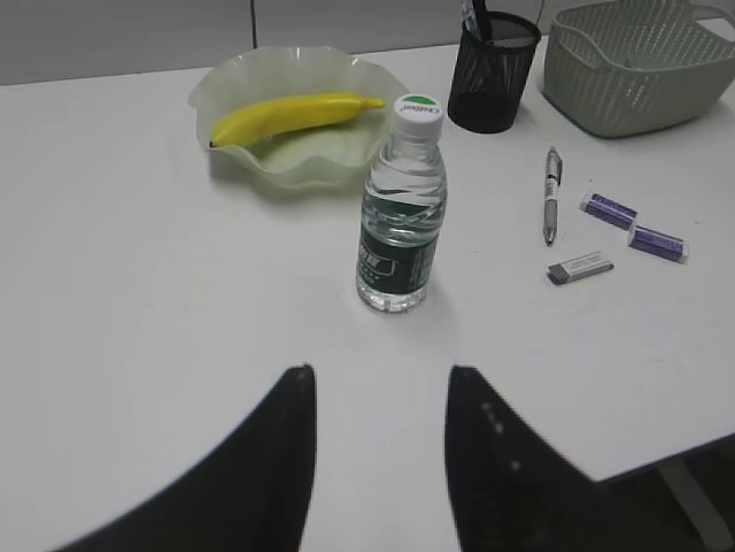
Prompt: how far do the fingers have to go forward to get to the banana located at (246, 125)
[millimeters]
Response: 425 millimeters

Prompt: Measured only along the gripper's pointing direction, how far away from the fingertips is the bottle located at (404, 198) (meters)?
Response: 0.248 meters

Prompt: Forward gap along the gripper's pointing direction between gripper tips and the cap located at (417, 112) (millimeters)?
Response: 244 millimeters

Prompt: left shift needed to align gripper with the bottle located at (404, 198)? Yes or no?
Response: no

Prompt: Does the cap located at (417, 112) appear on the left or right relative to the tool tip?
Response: right

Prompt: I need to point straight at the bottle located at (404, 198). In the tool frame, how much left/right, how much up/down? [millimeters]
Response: right: 19 millimeters and down: 23 millimeters

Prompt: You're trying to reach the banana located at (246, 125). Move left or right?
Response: left

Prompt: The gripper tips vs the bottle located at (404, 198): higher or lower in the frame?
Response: lower

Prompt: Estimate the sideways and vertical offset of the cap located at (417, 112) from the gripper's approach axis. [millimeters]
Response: right: 25 millimeters and up: 31 millimeters

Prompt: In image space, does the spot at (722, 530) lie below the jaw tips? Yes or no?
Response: yes

